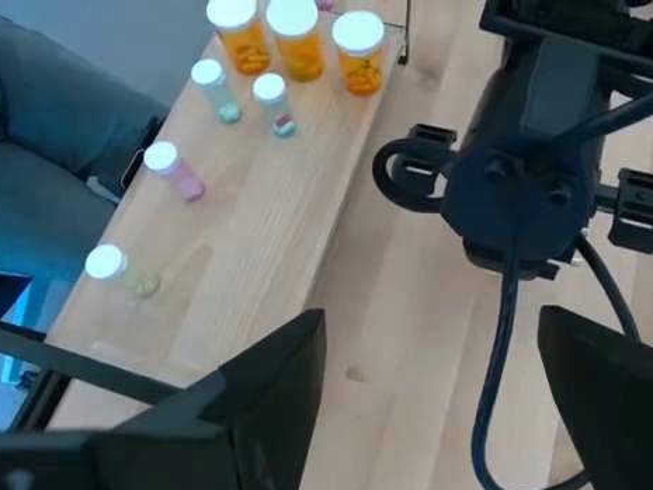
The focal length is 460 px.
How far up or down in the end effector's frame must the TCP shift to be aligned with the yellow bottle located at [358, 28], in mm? up by 97 mm
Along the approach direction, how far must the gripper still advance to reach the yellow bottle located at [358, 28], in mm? 344 mm
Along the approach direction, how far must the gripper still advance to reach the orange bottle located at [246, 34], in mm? 362 mm
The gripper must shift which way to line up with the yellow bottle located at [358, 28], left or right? left
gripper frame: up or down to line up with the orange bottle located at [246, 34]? up
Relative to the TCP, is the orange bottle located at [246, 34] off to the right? no
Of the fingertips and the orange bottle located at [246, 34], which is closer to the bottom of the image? the fingertips
